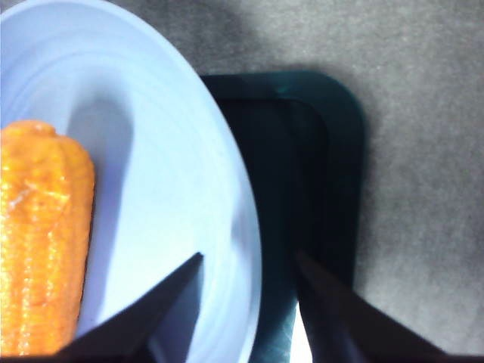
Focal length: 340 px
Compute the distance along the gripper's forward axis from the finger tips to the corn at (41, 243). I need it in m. About 0.018m, forward only.
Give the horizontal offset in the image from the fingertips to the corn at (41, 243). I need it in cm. Looks like 8.6cm left.
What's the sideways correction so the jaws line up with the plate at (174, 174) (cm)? My estimate is 3.4cm left.
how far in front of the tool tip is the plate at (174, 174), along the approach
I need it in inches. The plate at (174, 174) is 1.6in ahead.
